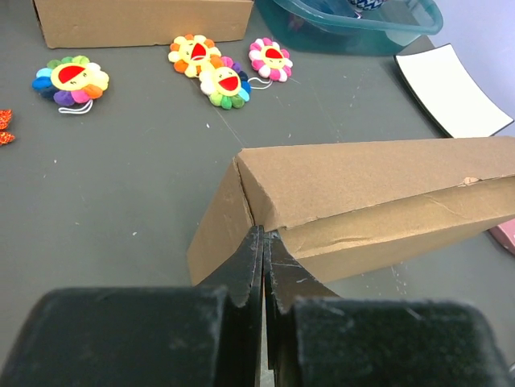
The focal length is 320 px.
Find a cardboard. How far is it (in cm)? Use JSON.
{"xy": [72, 23], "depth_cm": 34.5}
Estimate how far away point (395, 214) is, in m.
0.186
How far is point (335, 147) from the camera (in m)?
0.184
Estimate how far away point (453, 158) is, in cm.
21.0
